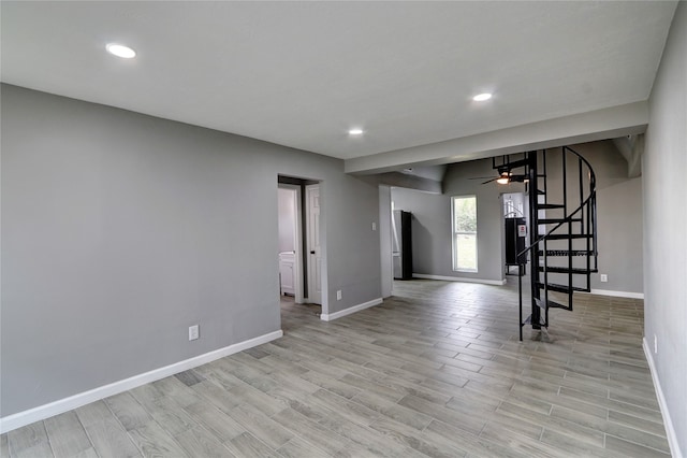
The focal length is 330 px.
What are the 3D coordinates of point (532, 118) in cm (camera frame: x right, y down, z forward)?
(190, -110, 326)

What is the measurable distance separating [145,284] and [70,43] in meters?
1.92

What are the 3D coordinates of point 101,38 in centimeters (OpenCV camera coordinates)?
(-132, -104, 178)

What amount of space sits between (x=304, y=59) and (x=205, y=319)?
2.68 meters

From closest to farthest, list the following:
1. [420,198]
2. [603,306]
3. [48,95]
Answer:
[48,95] → [603,306] → [420,198]

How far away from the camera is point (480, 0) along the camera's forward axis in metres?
1.52

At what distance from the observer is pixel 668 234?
6.52 feet

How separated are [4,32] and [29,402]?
2.42 meters

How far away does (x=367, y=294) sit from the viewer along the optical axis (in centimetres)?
557

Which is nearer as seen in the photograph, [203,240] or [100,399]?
[100,399]

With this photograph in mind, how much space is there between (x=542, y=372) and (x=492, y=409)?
93 cm

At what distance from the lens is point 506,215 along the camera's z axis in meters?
9.65

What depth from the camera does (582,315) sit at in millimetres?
4793

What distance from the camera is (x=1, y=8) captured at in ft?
4.98

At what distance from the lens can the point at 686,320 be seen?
1.51 meters

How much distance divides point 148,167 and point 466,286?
654cm

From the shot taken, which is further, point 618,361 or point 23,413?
point 618,361

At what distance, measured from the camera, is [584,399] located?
2.52m

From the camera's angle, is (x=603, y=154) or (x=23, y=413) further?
(x=603, y=154)

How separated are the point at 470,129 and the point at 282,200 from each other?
3959 millimetres

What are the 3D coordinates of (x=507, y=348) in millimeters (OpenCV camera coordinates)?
(1796, 1313, 3574)

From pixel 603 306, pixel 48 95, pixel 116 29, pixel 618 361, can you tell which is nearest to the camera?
pixel 116 29

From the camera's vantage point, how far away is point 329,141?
4016mm
